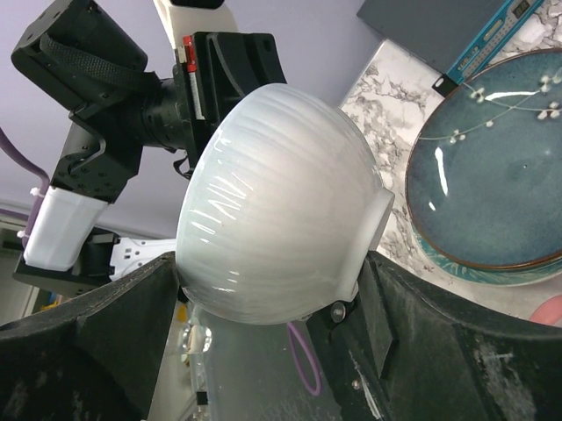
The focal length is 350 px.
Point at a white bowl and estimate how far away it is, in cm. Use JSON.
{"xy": [287, 205], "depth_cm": 11.8}
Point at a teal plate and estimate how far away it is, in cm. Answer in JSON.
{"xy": [500, 278], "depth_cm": 32.1}
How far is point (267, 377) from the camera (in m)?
0.63
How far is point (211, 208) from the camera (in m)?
0.12
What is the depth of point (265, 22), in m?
0.60
